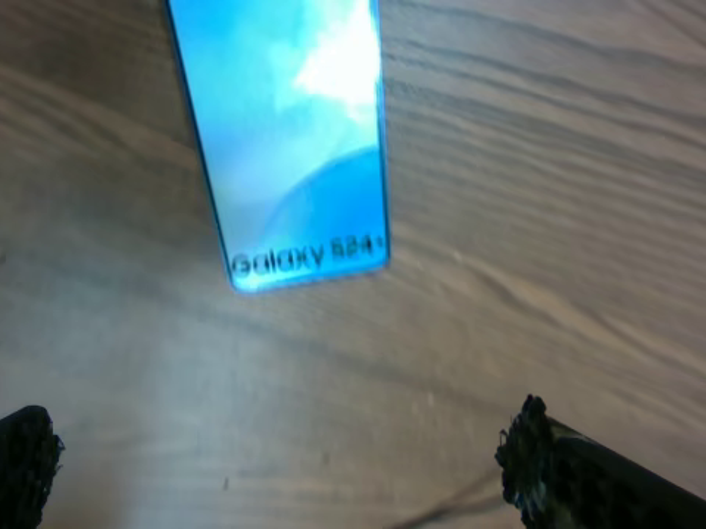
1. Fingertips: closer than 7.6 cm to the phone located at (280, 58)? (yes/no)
No
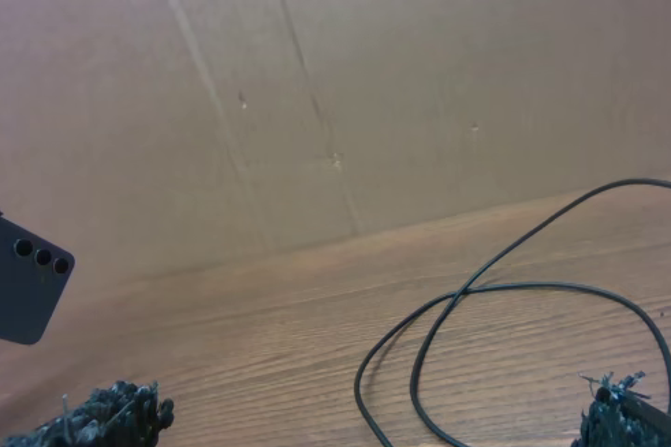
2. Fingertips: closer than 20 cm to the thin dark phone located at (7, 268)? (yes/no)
No
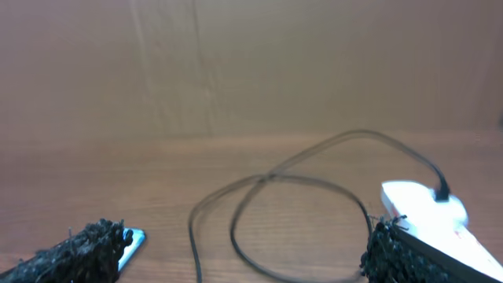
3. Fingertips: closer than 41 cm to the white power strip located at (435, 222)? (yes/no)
Yes
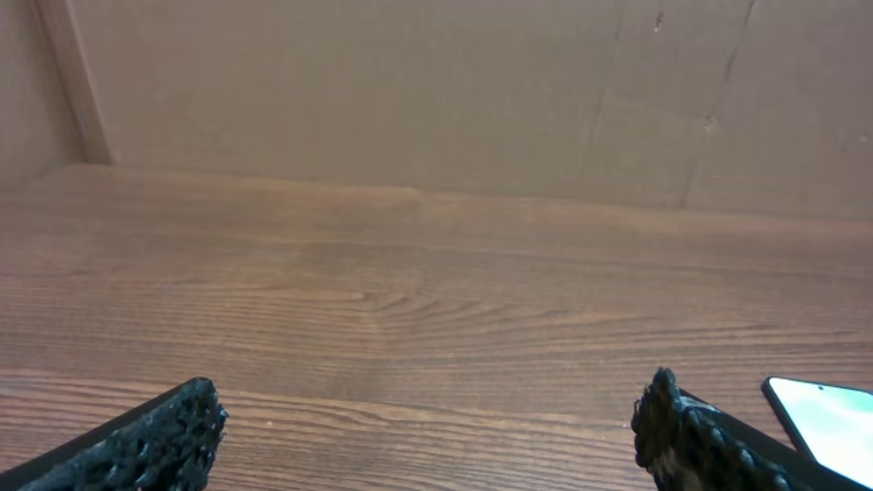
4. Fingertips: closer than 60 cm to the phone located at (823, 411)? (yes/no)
Yes
